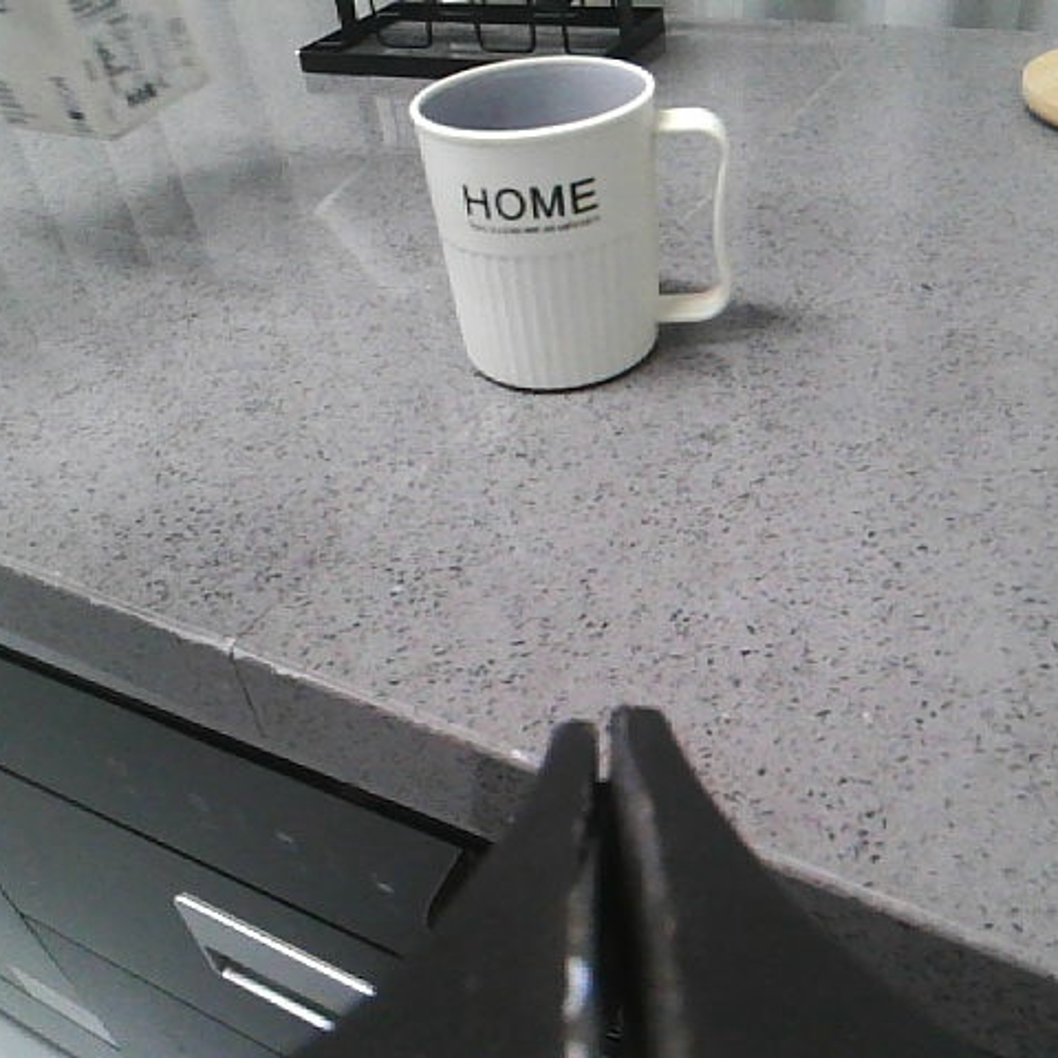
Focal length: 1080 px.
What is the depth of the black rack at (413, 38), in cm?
79.3
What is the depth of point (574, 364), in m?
0.378
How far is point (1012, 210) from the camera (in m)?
0.469
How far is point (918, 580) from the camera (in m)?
0.290
